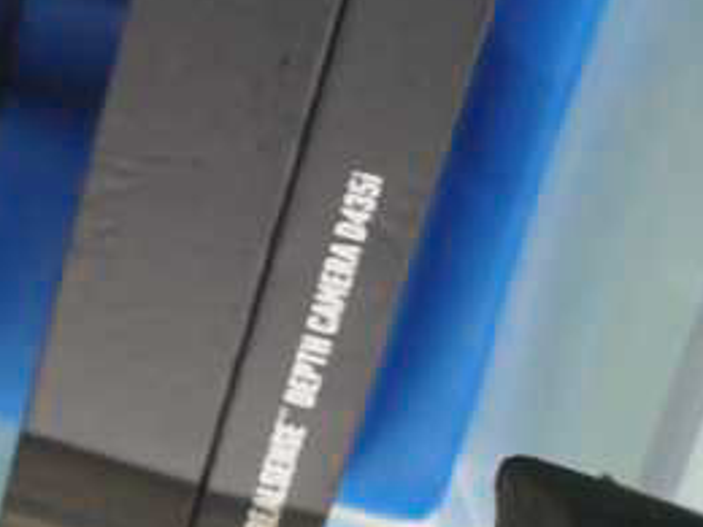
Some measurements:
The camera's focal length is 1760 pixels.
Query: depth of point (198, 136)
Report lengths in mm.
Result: 273
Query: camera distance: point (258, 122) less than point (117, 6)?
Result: yes
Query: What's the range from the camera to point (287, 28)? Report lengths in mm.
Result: 270
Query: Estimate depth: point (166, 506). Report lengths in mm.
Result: 284
